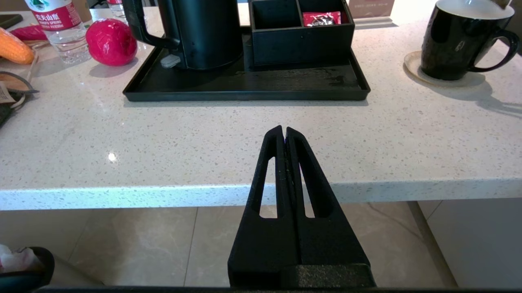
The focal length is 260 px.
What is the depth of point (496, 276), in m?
0.770
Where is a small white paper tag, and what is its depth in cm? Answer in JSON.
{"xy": [6, 99], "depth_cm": 37.4}
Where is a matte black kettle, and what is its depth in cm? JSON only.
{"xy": [202, 40], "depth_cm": 40.8}
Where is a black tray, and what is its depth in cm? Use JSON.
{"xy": [323, 81], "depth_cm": 40.8}
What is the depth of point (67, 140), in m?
0.337
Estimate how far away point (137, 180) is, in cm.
28.7
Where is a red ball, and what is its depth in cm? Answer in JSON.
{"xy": [111, 41], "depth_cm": 42.7}
